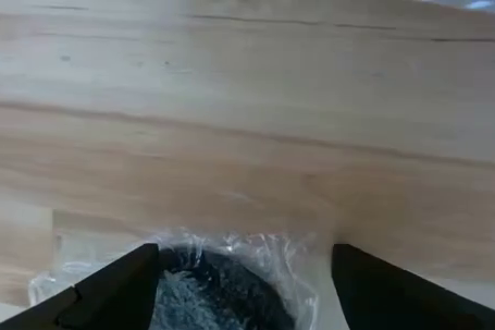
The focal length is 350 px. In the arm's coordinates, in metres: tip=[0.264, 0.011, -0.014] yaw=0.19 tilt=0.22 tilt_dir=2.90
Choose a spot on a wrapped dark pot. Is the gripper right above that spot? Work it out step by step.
Wrapped dark pot: at (213, 310)
Where the gripper would land: (246, 258)
Offset right in the picture ≈ -0.009 m
Offset up in the picture ≈ -0.018 m
Picture right, in the arm's axes = (cos(yaw), sin(yaw)) = (cos(0.19), sin(0.19)) = (0.982, 0.189)
Picture up, in the arm's axes = (-sin(yaw), cos(yaw)) = (-0.189, 0.982)
Move = offset right × picture right + offset up × picture up = -0.009 × (0.982, 0.189) + (-0.018) × (-0.189, 0.982) = (-0.005, -0.019) m
Goal = tip + move = (0.264, 0.011) + (-0.005, -0.019) = (0.259, -0.008) m
Distance to move = √((-0.005)² + (-0.019)²) = 0.01965 m
Lined up (within 0.02 m)? 0.01965 < 0.02, so yes
